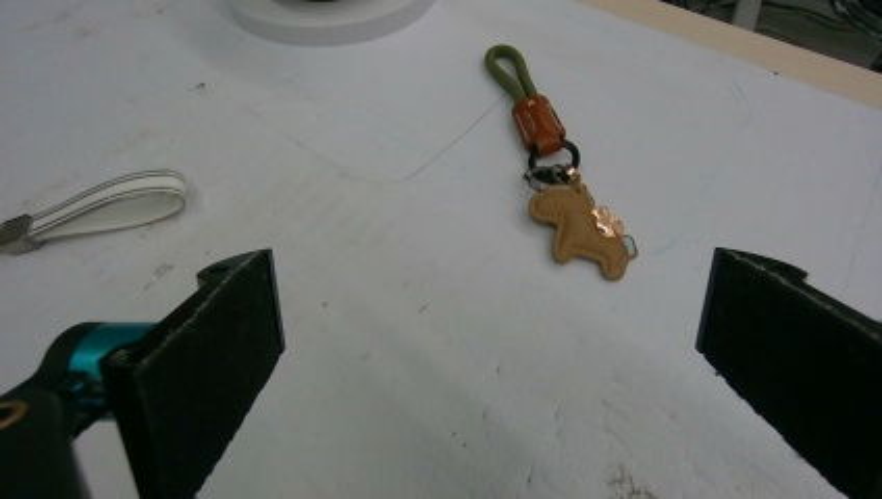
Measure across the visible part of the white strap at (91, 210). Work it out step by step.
Actual size ~ 2.0 cm
Edges: (87, 193), (96, 231)
Size in the image = sqrt((96 - 87)**2 + (231 - 193)**2) = 39 px
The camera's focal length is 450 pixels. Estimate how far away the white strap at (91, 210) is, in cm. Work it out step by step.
Distance from the camera = focal length * actual size / size in the image = 450 * 2.0 / 39 = 23.1 cm
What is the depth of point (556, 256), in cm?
21.4
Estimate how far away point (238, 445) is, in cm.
17.2
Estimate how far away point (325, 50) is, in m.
0.319
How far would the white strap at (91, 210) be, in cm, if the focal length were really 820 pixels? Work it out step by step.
Distance from the camera = focal length * actual size / size in the image = 820 * 2.0 / 39 = 42.1 cm
